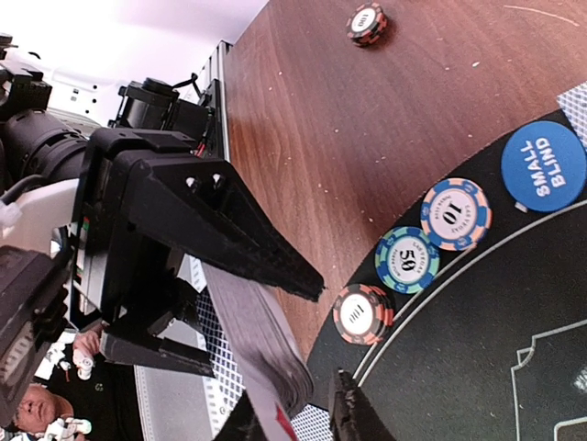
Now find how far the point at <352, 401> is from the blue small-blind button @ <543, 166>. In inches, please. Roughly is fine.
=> 6 in
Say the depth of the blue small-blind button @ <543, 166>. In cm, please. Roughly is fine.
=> 12 cm
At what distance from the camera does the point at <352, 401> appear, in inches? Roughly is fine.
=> 3 in
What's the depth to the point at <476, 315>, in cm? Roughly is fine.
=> 14 cm
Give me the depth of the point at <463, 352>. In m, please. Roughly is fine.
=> 0.14 m
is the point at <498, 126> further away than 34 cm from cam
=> nope
